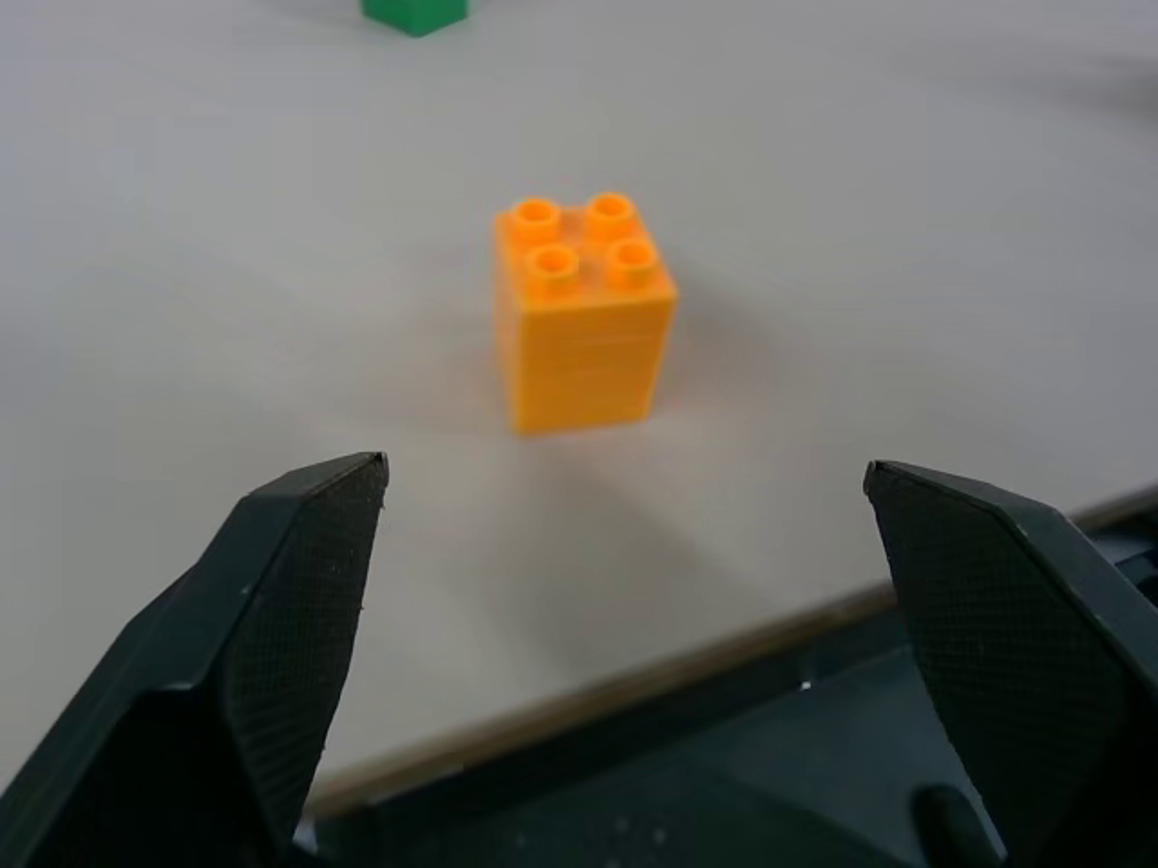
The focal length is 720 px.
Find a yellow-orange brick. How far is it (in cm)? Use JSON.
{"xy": [585, 290], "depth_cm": 13.6}
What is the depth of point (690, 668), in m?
0.127
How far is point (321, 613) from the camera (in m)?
0.075
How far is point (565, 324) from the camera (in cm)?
13.6
